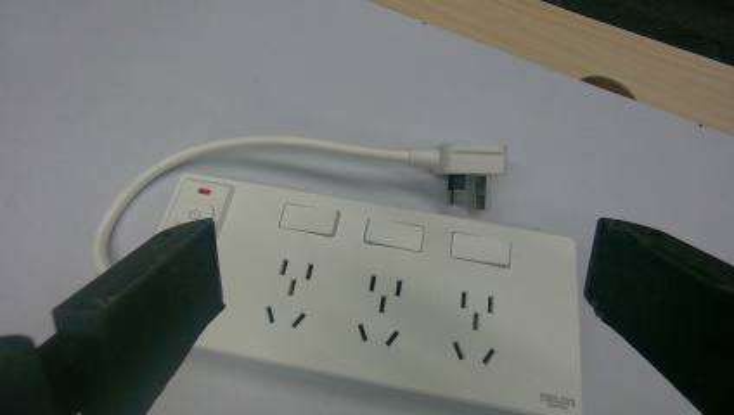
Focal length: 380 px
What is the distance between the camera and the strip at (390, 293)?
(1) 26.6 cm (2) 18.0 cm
2
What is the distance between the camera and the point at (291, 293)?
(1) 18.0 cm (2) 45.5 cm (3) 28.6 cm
1
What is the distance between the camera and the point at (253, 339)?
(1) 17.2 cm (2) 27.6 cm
1
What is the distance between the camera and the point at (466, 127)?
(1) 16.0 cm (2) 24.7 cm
2
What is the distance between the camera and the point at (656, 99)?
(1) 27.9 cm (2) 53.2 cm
1
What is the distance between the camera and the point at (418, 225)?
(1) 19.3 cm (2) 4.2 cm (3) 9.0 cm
1
